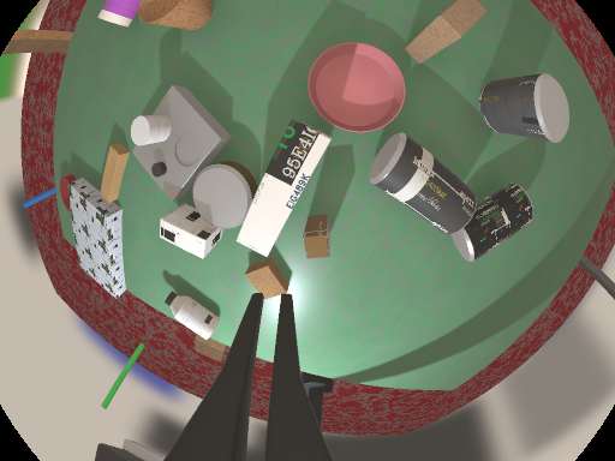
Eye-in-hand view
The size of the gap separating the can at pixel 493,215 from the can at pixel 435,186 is 6 mm.
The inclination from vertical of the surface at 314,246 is 90°.
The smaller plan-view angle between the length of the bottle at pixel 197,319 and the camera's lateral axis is 40°.
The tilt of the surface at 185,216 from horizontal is 90°.
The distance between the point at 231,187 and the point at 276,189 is 86 mm.
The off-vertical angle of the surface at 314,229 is 1°.
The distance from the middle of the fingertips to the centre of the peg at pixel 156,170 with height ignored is 200 mm.
